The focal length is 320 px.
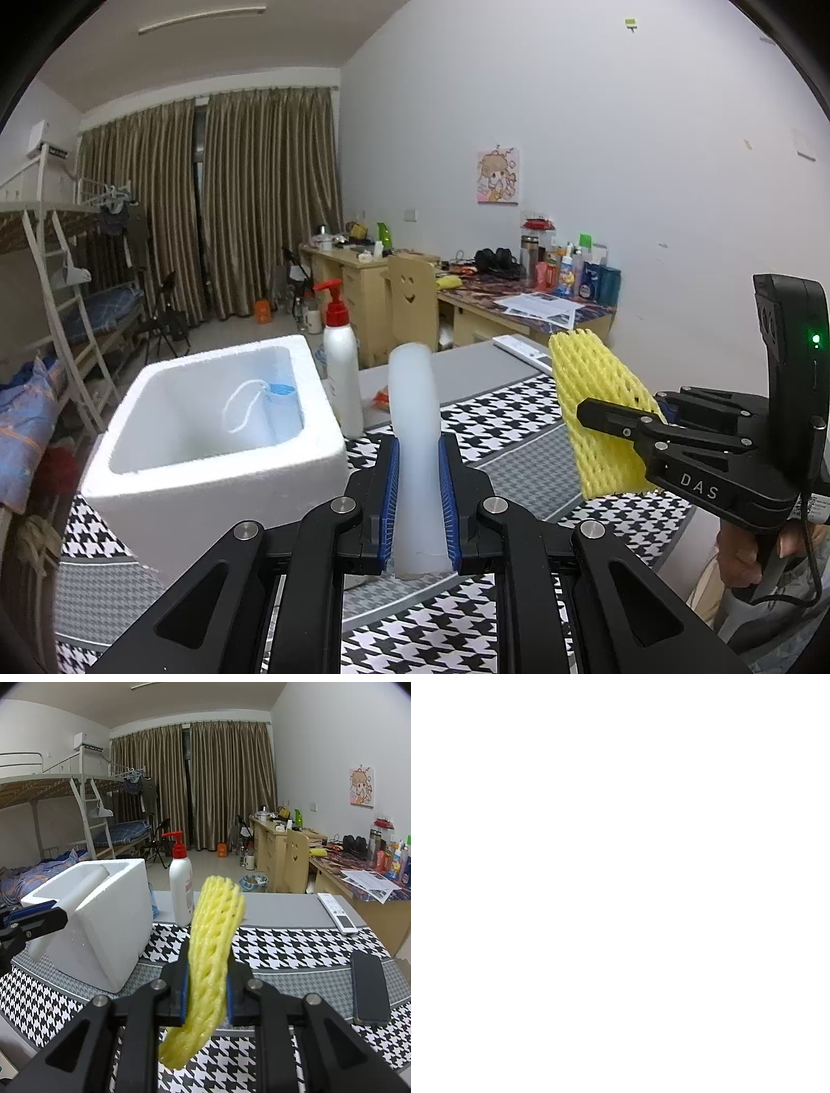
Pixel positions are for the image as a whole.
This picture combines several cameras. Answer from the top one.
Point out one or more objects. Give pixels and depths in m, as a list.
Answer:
- white foam box (208, 415): 0.258 m
- tablecloth (498, 445): 0.391 m
- white foam strip (413, 415): 0.131 m

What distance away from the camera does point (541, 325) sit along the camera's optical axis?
2.720ft

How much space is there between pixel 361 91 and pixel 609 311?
3.207 metres

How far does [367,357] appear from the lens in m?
2.034

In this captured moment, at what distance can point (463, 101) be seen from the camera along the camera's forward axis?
141.7cm

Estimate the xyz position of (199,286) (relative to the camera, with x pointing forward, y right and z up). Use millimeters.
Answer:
(2945, -2489, 847)

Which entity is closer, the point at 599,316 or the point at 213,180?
the point at 599,316

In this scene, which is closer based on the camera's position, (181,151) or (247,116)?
(181,151)

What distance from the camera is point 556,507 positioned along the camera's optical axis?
294 millimetres

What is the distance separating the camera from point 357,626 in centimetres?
18.3

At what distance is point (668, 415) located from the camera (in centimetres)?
14.8

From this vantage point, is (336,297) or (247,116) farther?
(247,116)

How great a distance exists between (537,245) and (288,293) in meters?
2.740

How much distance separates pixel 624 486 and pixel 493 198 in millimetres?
1660

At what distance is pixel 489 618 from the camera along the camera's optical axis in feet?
0.624

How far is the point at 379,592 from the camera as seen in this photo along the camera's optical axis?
21.4cm

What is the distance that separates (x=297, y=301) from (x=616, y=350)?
2.753 meters

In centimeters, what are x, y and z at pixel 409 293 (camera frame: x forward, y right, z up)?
(128.1, -3.6, 27.3)
